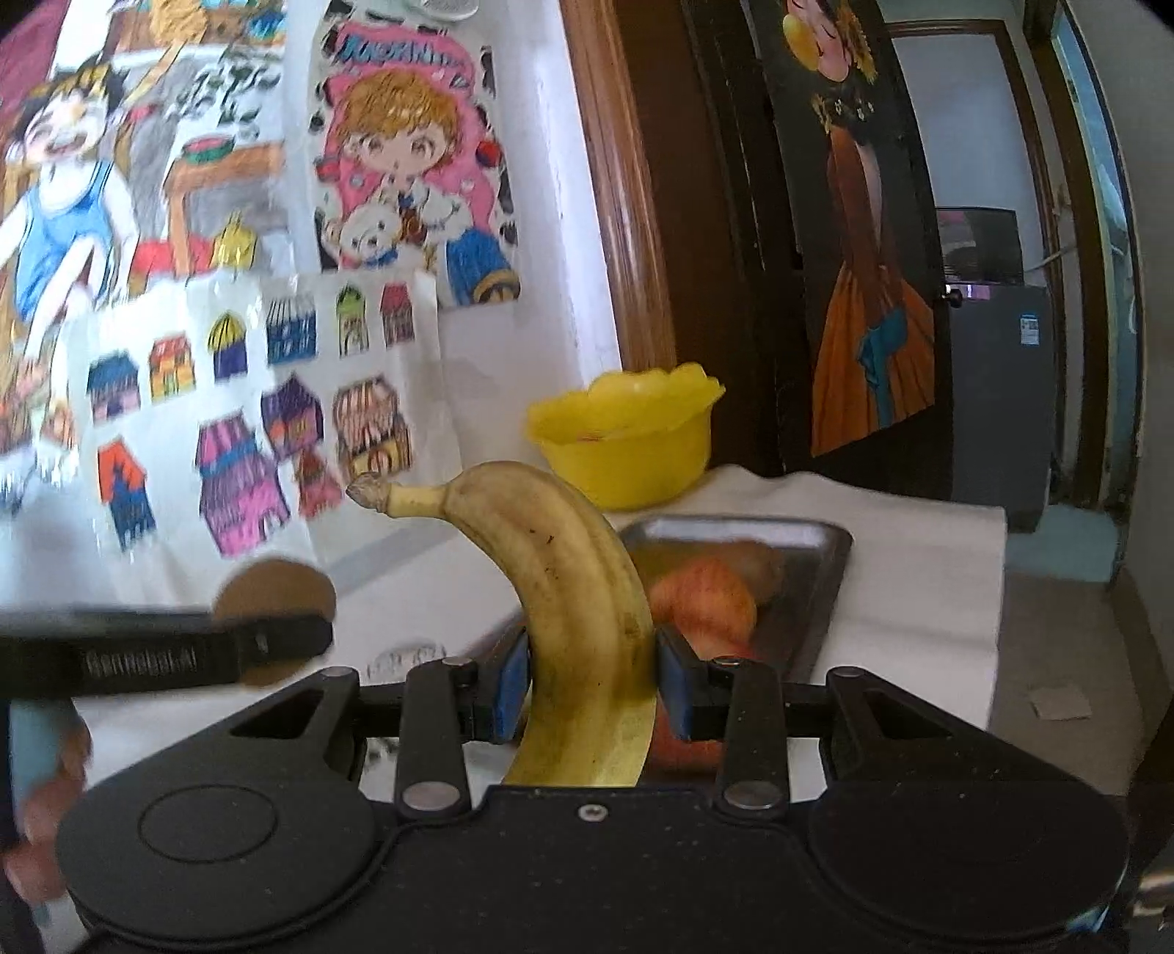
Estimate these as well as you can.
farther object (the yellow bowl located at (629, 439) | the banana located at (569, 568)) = yellow bowl
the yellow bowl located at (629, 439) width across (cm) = 16.7
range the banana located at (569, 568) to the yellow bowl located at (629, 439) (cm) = 36.7
